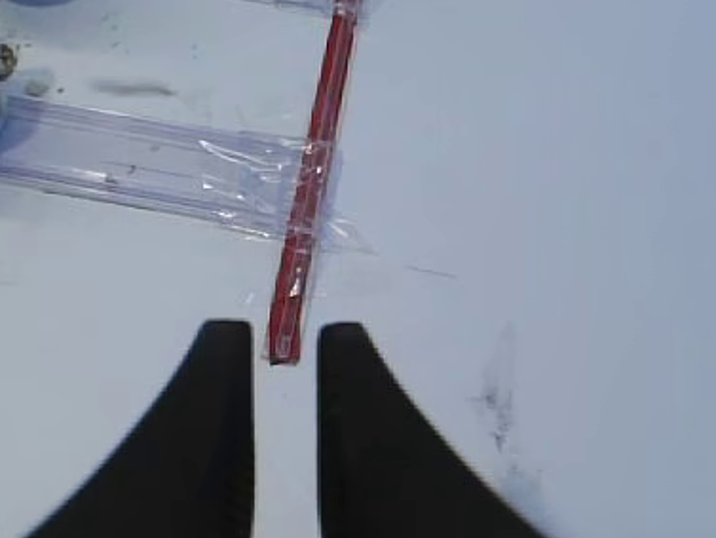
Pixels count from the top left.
sideways move to the red strip near (339, 35) (centimeters; use signs: + is right) = +2.3
gripper approach distance the red strip near (339, 35) (centimeters) = 27.1
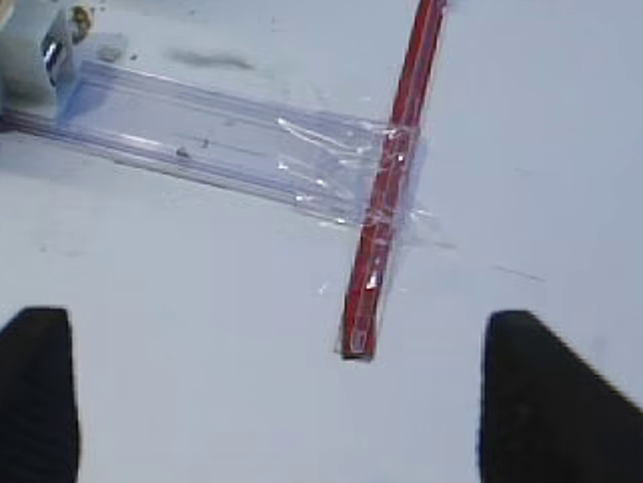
sideways move to the red strip near (435, 5) (centimeters; count right as positive) = +6.3
gripper approach distance the red strip near (435, 5) (centimeters) = 27.2
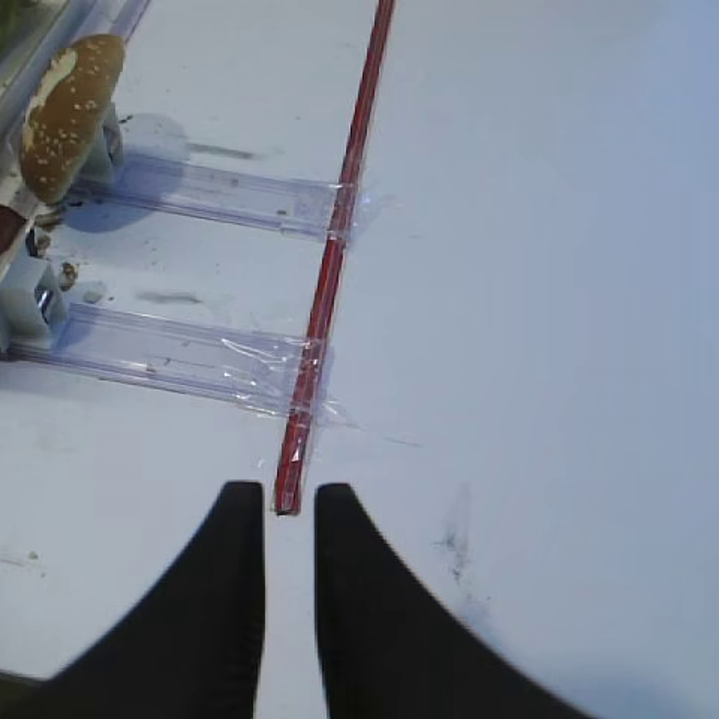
sideways move to the thin red strip near (334, 247) (centimeters; positive means right) = +2.5
gripper approach distance the thin red strip near (334, 247) (centimeters) = 27.6
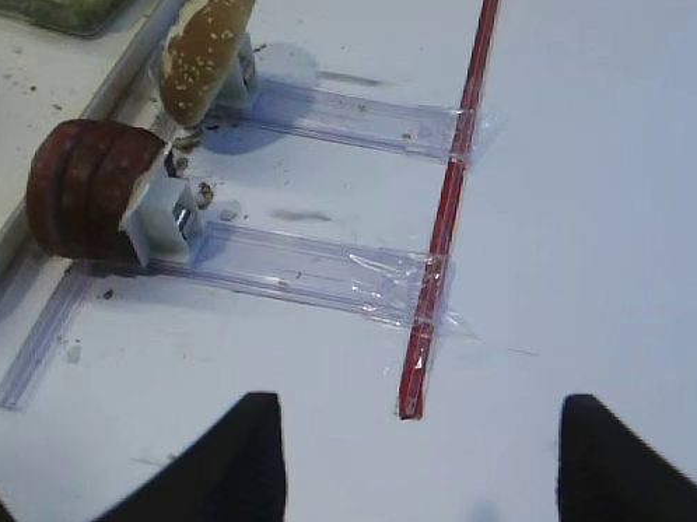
sideways move to the meat patty near (90, 188) (centimeters; use signs: + is right) = -13.9
gripper approach distance the meat patty near (90, 188) (centimeters) = 18.3
